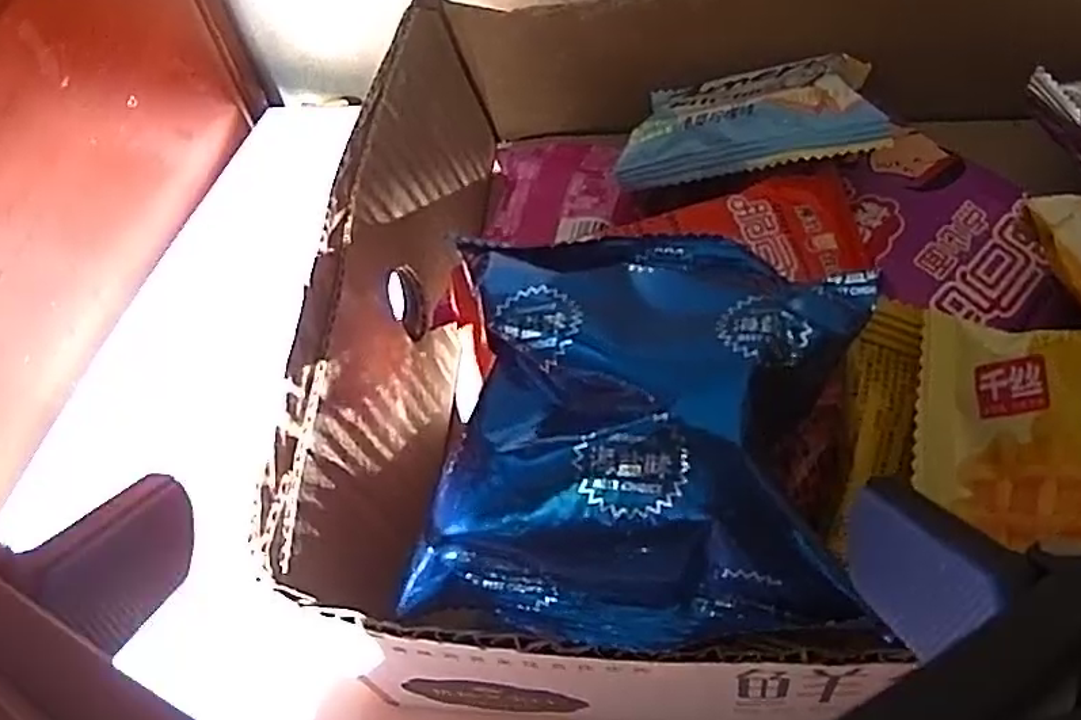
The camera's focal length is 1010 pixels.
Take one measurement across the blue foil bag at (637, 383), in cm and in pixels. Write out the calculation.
Real span ≈ 8.0 cm
Edge pixels: (634, 651), (640, 238)
Span in pixels = √((640 - 634)² + (651 - 238)²) = 413 px
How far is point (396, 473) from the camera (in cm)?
23.9
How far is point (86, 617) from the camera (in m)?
0.107
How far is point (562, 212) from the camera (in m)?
0.269
